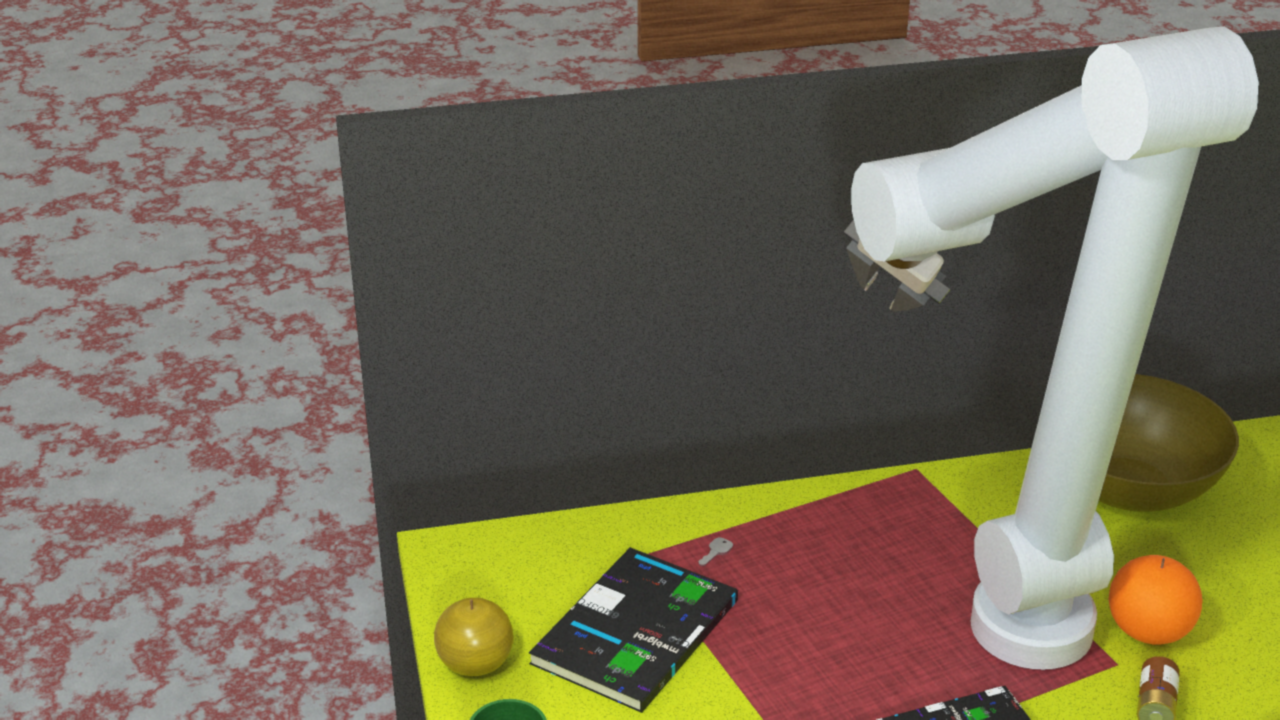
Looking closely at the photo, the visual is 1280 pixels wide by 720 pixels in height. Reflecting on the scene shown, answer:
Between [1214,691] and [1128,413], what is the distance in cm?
38.9

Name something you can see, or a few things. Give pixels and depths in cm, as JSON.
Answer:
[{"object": "key", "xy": [716, 550], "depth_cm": 179.5}, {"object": "battery", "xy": [1158, 689], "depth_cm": 159.1}]

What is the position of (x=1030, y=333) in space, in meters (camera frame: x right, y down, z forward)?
(0.478, -0.032, 2.213)

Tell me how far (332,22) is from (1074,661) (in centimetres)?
395.7

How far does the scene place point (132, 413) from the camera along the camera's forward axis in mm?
3567

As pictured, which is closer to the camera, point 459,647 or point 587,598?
point 459,647

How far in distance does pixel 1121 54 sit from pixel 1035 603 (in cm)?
54.3

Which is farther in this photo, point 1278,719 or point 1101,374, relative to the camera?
point 1278,719

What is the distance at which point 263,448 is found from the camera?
347.0cm

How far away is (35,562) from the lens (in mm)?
3187

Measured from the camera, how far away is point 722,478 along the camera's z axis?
87.93 inches

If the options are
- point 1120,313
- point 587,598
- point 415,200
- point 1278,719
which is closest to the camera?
point 1120,313

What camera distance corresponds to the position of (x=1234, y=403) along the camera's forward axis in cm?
234.8

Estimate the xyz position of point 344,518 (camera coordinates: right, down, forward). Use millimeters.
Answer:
(-538, 288, 3291)

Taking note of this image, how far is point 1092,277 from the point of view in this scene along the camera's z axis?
142.2 cm

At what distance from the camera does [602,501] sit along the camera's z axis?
2213mm

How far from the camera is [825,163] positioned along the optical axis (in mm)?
2019

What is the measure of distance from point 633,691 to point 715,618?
0.127 metres
